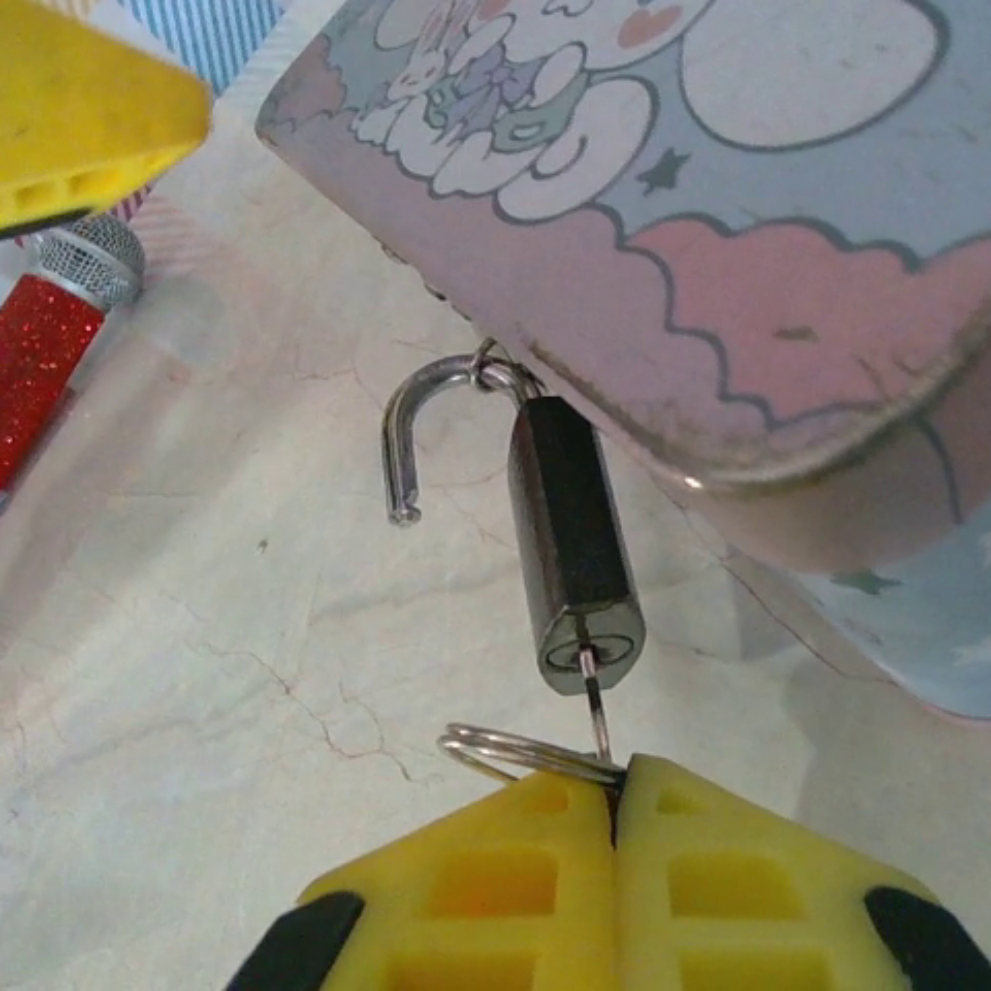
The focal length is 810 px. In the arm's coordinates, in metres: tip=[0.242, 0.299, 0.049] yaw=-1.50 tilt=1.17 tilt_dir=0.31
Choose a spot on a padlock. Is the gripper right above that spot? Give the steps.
Padlock: at (572, 541)
Going straight down, the gripper lands at: (734, 862)
Error right in the image ≈ 0.000 m
Error up in the image ≈ 0.029 m
Image right, in the arm's axes = (cos(yaw), sin(yaw)) = (cos(-1.50), sin(-1.50)) = (0.071, -0.997)
Image up, in the arm's axes = (-sin(yaw), cos(yaw)) = (0.997, 0.071)
Move = error right × image right + error up × image up = 0.000 × (0.071, -0.997) + 0.029 × (0.997, 0.071) = (0.029, 0.002) m
Target = tip + move = (0.242, 0.299) + (0.029, 0.002) = (0.271, 0.301) m
Length of the move = √(0.029² + 0.002²) = 0.029 m
Lined up (within 0.02 m)? 0.029 ≥ 0.02, so no
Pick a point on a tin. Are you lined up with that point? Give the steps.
Tin: at (878, 310)
Going straight down, the gripper lands at: (734, 862)
Error right in the image ≈ 0.044 m
Error up in the image ≈ 0.014 m
Image right, in the arm's axes = (cos(yaw), sin(yaw)) = (cos(-1.50), sin(-1.50)) = (0.071, -0.997)
Image up, in the arm's axes = (-sin(yaw), cos(yaw)) = (0.997, 0.071)
Move = error right × image right + error up × image up = 0.044 × (0.071, -0.997) + 0.014 × (0.997, 0.071) = (0.017, -0.043) m
Target = tip + move = (0.242, 0.299) + (0.017, -0.043) = (0.259, 0.256) m
Length of the move = √(0.017² + (-0.043)²) = 0.046 m
Lined up (within 0.02 m)? 0.046 ≥ 0.02, so no
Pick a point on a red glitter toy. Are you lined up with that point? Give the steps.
Red glitter toy: at (11, 395)
Going straight down, the gripper lands at: (734, 862)
Error right in the image ≈ -0.324 m
Error up in the image ≈ 0.230 m
Image right, in the arm's axes = (cos(yaw), sin(yaw)) = (cos(-1.50), sin(-1.50)) = (0.071, -0.997)
Image up, in the arm's axes = (-sin(yaw), cos(yaw)) = (0.997, 0.071)
Move = error right × image right + error up × image up = -0.324 × (0.071, -0.997) + 0.230 × (0.997, 0.071) = (0.206, 0.339) m
Target = tip + move = (0.242, 0.299) + (0.206, 0.339) = (0.448, 0.638) m
Length of the move = √(0.206² + 0.339²) = 0.397 m
Lined up (within 0.02 m)? 0.397 ≥ 0.02, so no
